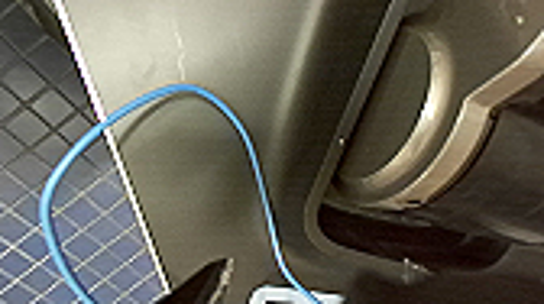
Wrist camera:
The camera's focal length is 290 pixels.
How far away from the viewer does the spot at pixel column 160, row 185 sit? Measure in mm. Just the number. 197
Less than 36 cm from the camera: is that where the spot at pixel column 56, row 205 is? Nope
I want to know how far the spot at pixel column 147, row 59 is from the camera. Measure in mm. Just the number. 182
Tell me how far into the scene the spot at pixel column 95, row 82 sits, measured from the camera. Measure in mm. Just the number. 176
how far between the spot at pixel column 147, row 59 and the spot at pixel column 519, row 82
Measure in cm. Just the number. 19.5
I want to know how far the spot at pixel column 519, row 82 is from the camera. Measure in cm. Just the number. 12.2
